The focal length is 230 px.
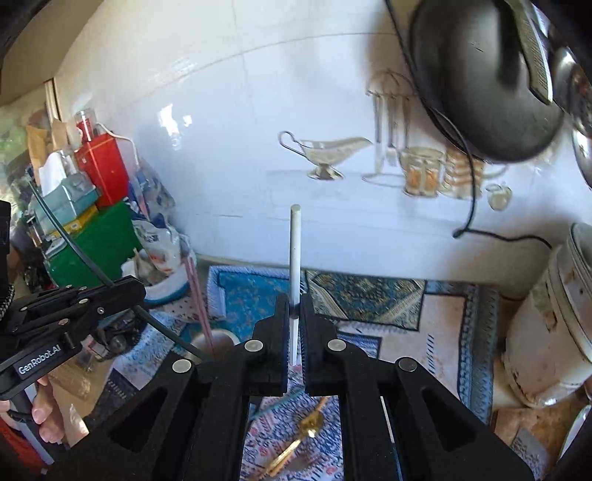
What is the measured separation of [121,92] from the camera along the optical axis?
1.080 ft

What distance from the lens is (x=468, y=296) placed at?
0.341 m

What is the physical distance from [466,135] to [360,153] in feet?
0.499

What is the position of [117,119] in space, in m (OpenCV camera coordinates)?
(-0.426, -0.311, 0.381)

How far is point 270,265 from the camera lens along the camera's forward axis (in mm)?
510

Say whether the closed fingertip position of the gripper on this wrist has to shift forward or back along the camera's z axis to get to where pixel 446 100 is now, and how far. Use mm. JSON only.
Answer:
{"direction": "forward", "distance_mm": 26}

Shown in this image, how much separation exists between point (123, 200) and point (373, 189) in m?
0.594

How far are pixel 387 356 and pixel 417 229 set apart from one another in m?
0.227

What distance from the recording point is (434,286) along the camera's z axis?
1.219 feet

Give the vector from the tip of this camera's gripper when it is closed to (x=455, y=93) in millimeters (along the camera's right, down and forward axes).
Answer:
(162, -184, 11)

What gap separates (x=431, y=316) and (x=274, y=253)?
13.96 inches

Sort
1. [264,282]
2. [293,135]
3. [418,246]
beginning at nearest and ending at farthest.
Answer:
[293,135] → [418,246] → [264,282]

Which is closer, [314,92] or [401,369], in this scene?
[401,369]

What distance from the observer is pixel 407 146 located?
0.844 ft

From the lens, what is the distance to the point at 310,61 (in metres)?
0.227

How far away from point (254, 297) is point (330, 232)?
0.770 ft

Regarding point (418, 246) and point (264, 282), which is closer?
point (418, 246)

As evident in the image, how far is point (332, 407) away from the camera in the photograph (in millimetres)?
294

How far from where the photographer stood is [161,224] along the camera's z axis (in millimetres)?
389

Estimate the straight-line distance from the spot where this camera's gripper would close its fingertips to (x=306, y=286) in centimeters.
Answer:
35.8

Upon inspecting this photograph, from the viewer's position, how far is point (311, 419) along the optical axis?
281mm

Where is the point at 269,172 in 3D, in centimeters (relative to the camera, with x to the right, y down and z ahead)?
(-3.3, -11.9, 36.3)

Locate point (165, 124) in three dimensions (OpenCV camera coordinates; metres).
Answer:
(-0.245, -0.238, 0.360)

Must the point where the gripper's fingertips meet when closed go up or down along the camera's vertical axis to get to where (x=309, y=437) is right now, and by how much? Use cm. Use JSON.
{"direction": "down", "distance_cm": 26.0}

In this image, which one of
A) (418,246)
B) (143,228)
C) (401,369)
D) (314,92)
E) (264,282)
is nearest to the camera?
(401,369)

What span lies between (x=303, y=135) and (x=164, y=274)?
1.369 feet

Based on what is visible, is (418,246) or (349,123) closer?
(349,123)
